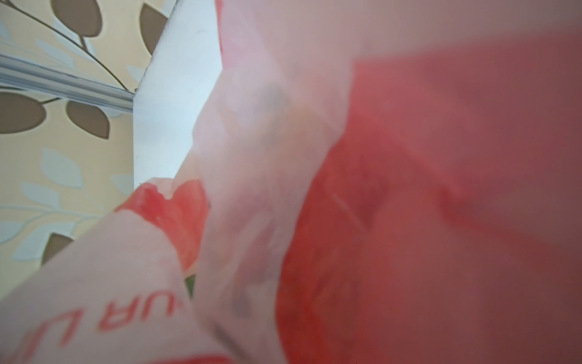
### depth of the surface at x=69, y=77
About 40.3 centimeters.

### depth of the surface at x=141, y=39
About 36.6 centimeters.

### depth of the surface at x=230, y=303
About 9.4 centimeters.

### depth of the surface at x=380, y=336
About 8.2 centimeters.

